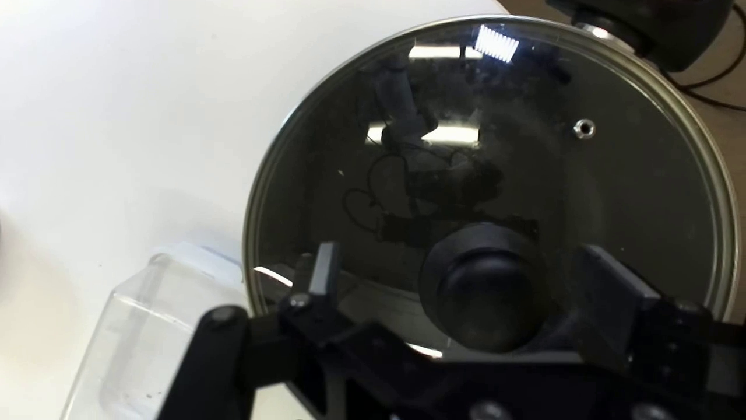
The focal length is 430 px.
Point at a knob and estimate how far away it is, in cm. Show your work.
Location: (489, 291)
Edge pixels: (469, 224), (496, 352)
Size in the image = sqrt((496 - 469)**2 + (352 - 224)**2) = 131 px
Physical size ~ 5.7 cm
Depth = focal length * physical size / size in the image = 430 * 5.7 / 131 = 18.7 cm
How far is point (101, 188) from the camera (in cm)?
36.1
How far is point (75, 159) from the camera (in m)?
0.36
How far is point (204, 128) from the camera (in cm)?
34.5
